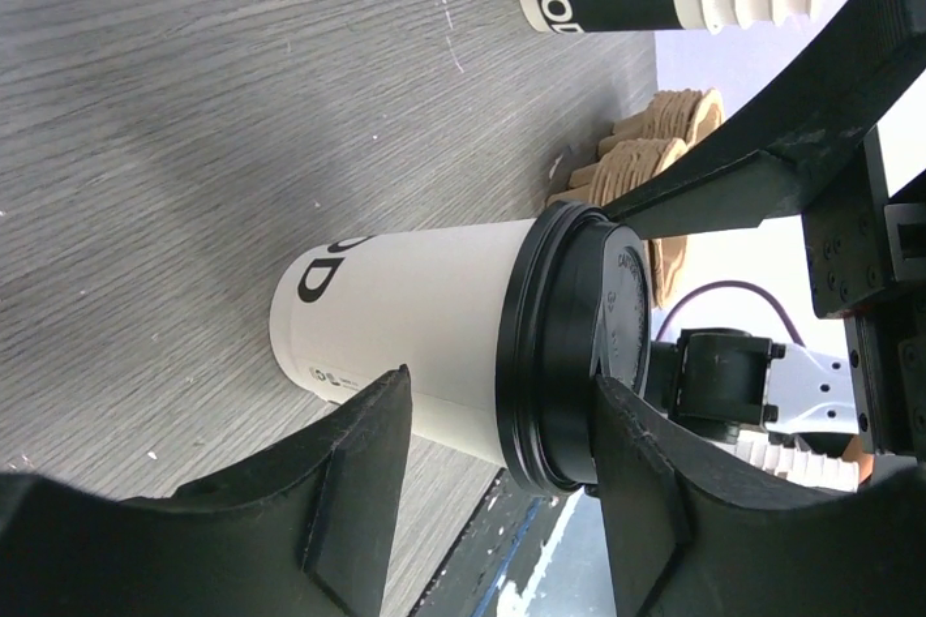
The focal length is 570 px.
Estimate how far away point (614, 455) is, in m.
0.11
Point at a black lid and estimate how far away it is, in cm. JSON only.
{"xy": [574, 322], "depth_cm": 13.9}
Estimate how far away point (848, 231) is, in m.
0.16
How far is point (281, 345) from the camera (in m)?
0.20
